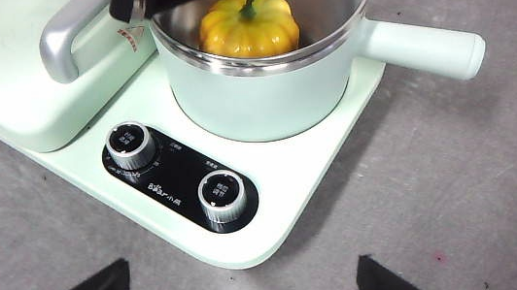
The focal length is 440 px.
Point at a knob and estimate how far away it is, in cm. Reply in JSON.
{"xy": [221, 187], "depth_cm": 30.6}
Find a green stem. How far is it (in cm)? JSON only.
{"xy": [247, 13], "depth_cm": 34.2}
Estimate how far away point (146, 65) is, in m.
0.391
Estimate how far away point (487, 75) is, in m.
0.431
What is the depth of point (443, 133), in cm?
40.2
